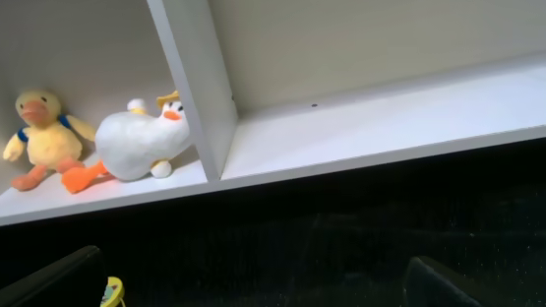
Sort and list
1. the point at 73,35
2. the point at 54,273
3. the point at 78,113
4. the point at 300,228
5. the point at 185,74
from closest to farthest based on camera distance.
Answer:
1. the point at 54,273
2. the point at 185,74
3. the point at 300,228
4. the point at 73,35
5. the point at 78,113

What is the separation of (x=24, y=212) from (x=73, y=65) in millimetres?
202

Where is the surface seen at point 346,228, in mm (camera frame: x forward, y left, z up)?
(349, -79, -81)

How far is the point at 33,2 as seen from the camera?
38.8 cm

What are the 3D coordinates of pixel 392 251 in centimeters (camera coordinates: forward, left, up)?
(31.3, -11.4, -9.4)

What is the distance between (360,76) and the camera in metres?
0.476

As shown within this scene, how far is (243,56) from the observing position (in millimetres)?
454

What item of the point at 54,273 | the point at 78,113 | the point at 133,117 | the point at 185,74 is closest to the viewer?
the point at 54,273

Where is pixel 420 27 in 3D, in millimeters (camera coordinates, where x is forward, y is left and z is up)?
(446, -200, 172)

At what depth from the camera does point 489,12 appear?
441 millimetres

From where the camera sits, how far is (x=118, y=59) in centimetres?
42.2

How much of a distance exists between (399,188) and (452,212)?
0.201 feet

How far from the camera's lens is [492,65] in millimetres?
455

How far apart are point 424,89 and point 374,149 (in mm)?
171

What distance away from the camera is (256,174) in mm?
317

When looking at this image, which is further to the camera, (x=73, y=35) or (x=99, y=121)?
(x=99, y=121)

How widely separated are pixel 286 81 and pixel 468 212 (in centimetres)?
28.2

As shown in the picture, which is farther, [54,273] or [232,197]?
[232,197]

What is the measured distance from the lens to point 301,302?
28.2 cm

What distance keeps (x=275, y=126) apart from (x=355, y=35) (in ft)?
0.560

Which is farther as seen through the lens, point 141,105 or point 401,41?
point 401,41

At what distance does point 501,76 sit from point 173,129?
40.5 cm

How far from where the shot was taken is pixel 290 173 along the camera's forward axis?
0.315 metres
